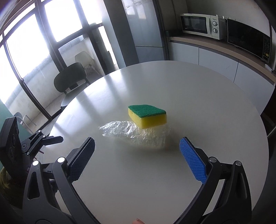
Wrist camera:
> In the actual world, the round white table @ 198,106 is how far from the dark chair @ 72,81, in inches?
Roughly 58.2 inches.
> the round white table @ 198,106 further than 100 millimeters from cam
Yes.
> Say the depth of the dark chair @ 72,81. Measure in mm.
Roughly 1226 millimeters.
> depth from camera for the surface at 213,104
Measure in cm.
Roughly 25.1 centimeters.
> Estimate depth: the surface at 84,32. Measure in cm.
Roughly 130.7 centimeters.
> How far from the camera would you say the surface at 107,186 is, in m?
Roughly 0.176 meters.
